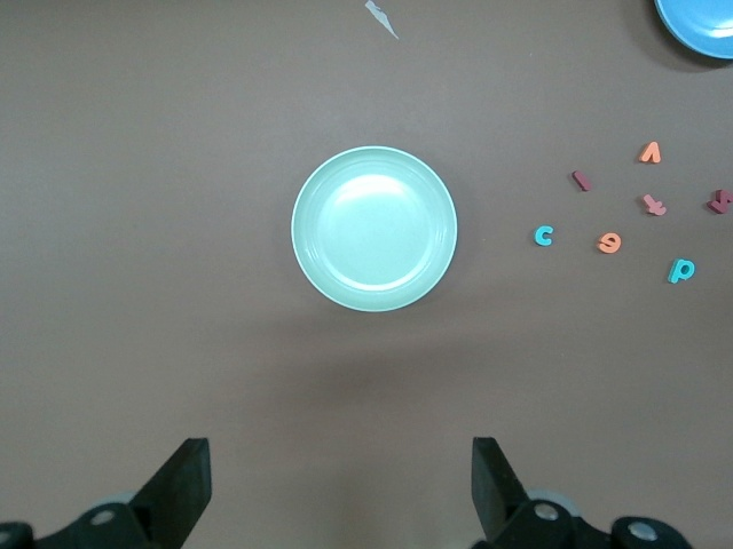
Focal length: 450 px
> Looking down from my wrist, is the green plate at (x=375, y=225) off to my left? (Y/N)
N.
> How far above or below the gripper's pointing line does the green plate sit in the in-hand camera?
9.4 centimetres up.
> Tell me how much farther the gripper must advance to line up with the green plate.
Around 39.4 centimetres.
